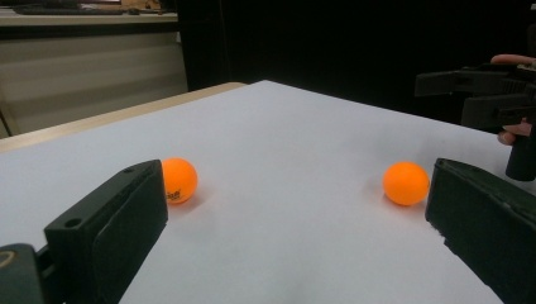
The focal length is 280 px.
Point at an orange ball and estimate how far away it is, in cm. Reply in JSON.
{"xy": [180, 172], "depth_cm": 23.6}
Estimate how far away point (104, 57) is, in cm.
136.1
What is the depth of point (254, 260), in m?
0.200
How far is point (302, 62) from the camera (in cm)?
106.1
